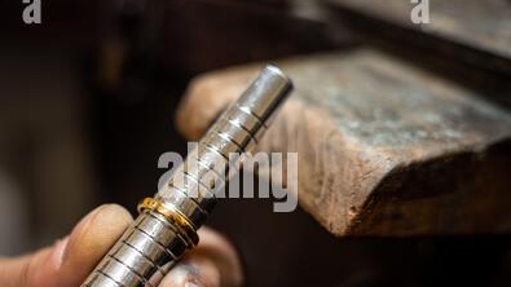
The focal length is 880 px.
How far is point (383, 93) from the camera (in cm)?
37.5
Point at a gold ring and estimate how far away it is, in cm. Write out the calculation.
Position in the image: (172, 219)
Endpoints: (145, 198), (198, 238)
Size in the image = √((198 − 145)² + (238 − 198)²) = 66 px
Actual size ≈ 2.3 cm
Distance from the camera = focal length × actual size ÷ size in the image = 880 × 2.3 ÷ 66 = 30.7 cm
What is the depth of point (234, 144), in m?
0.303
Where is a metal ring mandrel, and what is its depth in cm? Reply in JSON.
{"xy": [153, 239], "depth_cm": 29.6}
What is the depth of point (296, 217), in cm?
43.3
